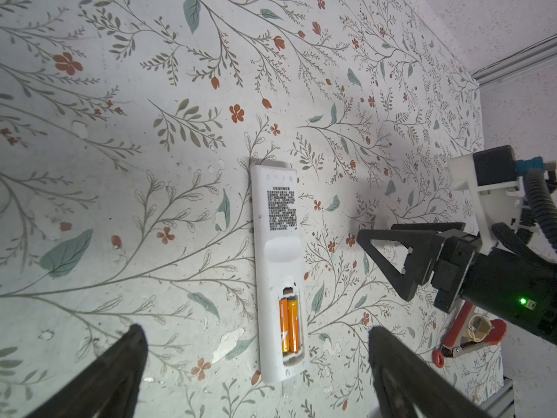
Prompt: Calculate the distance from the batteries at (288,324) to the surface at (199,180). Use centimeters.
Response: 14.5

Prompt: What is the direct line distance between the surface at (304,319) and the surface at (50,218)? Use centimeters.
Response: 21.0

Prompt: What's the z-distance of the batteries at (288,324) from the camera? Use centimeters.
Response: 21.6

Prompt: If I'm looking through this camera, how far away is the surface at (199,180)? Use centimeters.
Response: 19.5

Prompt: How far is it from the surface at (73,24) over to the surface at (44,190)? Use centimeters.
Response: 11.1

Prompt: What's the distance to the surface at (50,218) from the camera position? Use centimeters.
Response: 13.6

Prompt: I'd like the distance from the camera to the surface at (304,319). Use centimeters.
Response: 22.5

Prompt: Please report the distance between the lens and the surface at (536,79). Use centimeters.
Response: 63.5

